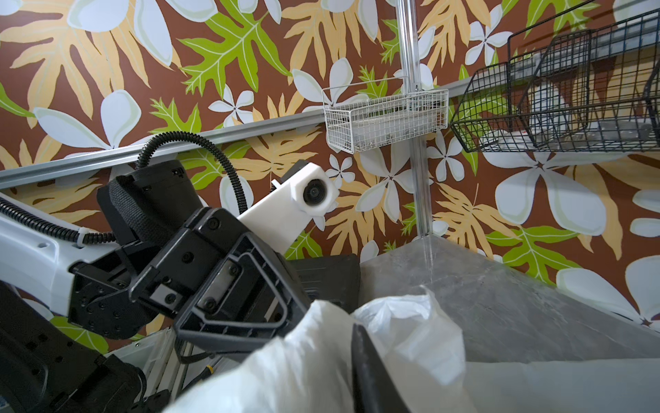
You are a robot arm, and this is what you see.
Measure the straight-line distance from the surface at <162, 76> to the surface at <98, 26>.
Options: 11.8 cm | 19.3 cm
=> 11.8 cm
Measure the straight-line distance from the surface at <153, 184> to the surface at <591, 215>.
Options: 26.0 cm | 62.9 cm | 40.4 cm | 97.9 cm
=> 62.9 cm
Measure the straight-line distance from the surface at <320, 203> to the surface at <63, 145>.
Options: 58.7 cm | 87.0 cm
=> 58.7 cm
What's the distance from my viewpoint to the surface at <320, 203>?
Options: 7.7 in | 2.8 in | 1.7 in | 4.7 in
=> 7.7 in
